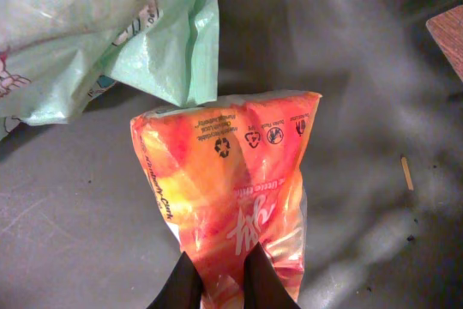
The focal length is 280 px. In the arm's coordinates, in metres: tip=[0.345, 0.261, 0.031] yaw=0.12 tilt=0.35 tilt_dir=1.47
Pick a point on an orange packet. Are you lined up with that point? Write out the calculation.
Orange packet: at (220, 154)
Going straight down, the gripper lands at: (221, 239)
Error right in the picture ~ -0.003 m
Error up in the picture ~ 0.038 m
Picture right, in the arm's axes = (cos(yaw), sin(yaw)) = (cos(0.12), sin(0.12)) = (0.993, 0.120)
Picture up, in the arm's axes = (-sin(yaw), cos(yaw)) = (-0.120, 0.993)
Move = error right * picture right + error up * picture up = -0.003 * (0.993, 0.120) + 0.038 * (-0.120, 0.993) = (-0.008, 0.037) m
New position = tip + move = (0.345, 0.261) + (-0.008, 0.037) = (0.337, 0.298) m
Distance to move = sqrt((-0.008)**2 + 0.037**2) = 0.038 m
Lined up (within 0.02 m)? 0.038 >= 0.02, so no
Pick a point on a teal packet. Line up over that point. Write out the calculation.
Teal packet: at (39, 58)
Going straight down, the gripper lands at: (221, 239)
Error right in the picture ~ -0.045 m
Error up in the picture ~ 0.060 m
Picture right, in the arm's axes = (cos(yaw), sin(yaw)) = (cos(0.12), sin(0.12)) = (0.993, 0.120)
Picture up, in the arm's axes = (-sin(yaw), cos(yaw)) = (-0.120, 0.993)
Move = error right * picture right + error up * picture up = -0.045 * (0.993, 0.120) + 0.060 * (-0.120, 0.993) = (-0.052, 0.054) m
New position = tip + move = (0.345, 0.261) + (-0.052, 0.054) = (0.293, 0.315) m
Distance to move = sqrt((-0.052)**2 + 0.054**2) = 0.075 m
Lined up before the move (within 0.02 m)? 0.075 >= 0.02, so no
